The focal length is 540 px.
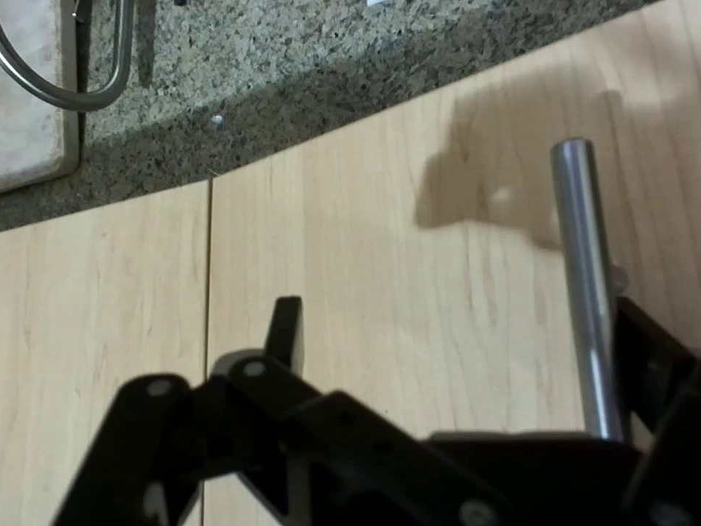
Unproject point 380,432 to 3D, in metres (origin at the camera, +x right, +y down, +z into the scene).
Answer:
(0.005, 0.028, 0.088)

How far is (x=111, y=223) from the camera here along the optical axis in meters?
0.35

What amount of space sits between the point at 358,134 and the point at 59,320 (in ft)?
0.77

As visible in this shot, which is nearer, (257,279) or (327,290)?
(327,290)

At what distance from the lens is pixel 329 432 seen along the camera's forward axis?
88 millimetres

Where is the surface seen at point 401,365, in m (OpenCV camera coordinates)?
(0.023, 0.046, 0.237)

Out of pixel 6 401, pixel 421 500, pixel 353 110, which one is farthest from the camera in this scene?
pixel 353 110

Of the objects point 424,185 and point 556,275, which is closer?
point 556,275

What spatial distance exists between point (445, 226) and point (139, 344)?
19.2 centimetres

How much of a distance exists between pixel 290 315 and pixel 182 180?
65.6cm

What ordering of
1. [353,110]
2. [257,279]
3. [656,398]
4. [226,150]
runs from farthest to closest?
1. [226,150]
2. [353,110]
3. [257,279]
4. [656,398]

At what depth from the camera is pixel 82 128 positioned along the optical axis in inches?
34.01

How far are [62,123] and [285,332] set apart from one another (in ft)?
2.80

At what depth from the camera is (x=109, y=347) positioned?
32.4cm

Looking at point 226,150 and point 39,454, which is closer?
point 39,454

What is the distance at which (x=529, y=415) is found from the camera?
8.22 inches

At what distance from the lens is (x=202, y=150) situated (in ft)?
2.42

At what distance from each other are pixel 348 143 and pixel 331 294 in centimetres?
7.8

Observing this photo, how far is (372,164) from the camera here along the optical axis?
26.5 centimetres

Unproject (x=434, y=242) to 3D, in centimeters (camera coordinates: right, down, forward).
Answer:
(3.8, -0.9, 24.1)

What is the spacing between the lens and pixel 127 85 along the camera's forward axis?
833mm

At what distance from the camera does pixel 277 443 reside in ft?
0.32

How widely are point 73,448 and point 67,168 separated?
2.103ft
